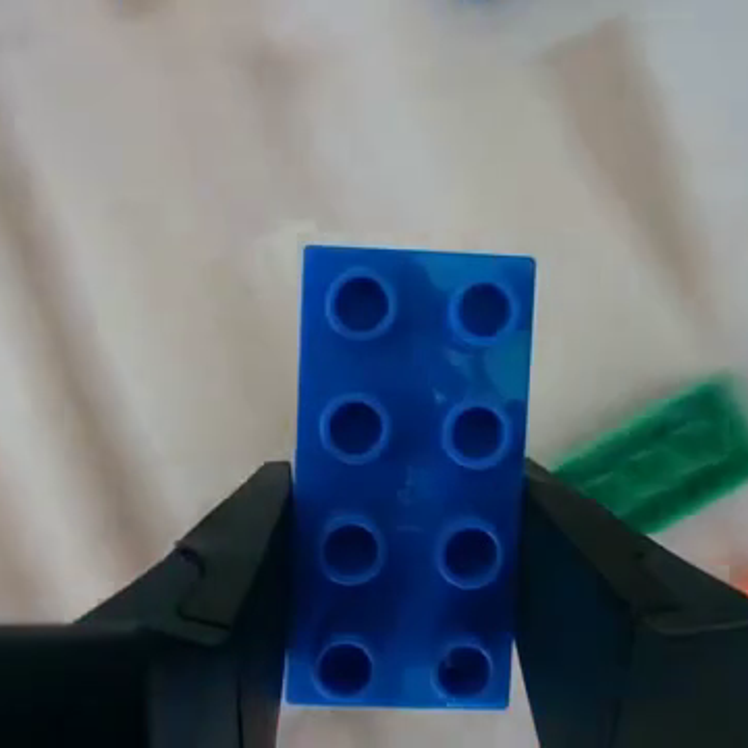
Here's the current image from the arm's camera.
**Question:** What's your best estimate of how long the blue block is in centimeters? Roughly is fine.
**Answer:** 6 cm

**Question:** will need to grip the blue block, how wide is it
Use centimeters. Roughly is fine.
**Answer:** 3 cm

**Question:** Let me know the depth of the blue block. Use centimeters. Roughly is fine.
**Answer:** 9 cm

